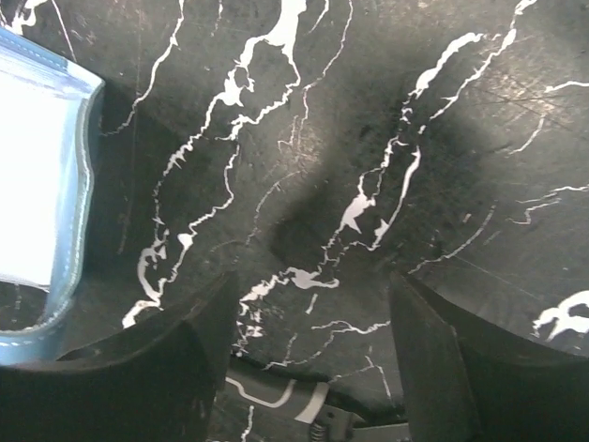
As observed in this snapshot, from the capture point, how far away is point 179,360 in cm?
8.3

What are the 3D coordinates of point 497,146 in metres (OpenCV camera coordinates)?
(0.070, -0.025, 0.135)

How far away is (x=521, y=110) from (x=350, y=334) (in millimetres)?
112

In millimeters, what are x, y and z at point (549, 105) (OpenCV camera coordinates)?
(82, -37, 126)

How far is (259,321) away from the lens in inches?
7.52

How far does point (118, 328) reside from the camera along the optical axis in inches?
8.65

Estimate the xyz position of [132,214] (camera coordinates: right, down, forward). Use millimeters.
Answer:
(-74, -3, 191)

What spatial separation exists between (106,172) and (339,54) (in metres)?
0.115

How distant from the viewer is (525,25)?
0.121m

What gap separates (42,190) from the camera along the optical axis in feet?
0.580

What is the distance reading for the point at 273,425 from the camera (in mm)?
213

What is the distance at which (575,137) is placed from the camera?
12.7cm

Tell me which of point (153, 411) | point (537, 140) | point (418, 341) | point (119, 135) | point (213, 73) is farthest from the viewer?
point (119, 135)

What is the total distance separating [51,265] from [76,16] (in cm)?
10.7

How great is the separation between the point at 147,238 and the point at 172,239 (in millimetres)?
13

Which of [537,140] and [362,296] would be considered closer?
[537,140]

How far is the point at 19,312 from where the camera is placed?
0.785 ft

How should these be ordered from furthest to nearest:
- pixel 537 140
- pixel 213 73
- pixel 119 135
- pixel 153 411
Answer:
1. pixel 119 135
2. pixel 213 73
3. pixel 537 140
4. pixel 153 411

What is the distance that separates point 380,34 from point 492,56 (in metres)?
0.037

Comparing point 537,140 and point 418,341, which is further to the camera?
point 537,140

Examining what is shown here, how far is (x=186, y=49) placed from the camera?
15.6cm

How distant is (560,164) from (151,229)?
0.167m

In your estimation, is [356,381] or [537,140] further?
[356,381]
